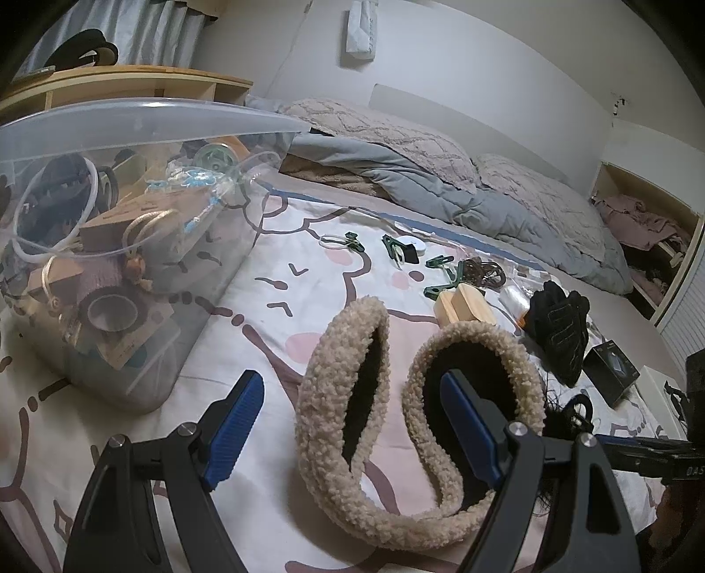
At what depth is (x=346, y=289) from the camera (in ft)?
1.115

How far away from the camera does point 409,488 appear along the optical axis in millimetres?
152

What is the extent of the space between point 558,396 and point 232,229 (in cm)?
42.7

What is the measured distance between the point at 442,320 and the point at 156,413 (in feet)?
1.042

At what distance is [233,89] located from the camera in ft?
2.870

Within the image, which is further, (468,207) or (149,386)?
(468,207)

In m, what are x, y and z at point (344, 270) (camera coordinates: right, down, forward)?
(-0.007, -0.044, 0.377)

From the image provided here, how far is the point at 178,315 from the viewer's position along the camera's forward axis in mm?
167

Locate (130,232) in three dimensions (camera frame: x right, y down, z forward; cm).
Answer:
(-9.9, -3.1, 8.9)

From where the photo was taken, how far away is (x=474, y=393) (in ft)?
0.293

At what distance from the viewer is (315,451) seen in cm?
10.7

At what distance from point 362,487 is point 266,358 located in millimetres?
132

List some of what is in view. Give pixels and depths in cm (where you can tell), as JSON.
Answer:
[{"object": "bed sheet", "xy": [272, 318], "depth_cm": 26.5}, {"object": "clear plastic box", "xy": [131, 247]}]

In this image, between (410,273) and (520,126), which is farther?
(520,126)

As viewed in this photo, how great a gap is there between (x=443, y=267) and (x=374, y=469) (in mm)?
366

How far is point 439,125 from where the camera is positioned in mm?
988

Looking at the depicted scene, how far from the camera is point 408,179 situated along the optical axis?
72.5cm

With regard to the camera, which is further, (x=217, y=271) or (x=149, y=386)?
(x=217, y=271)
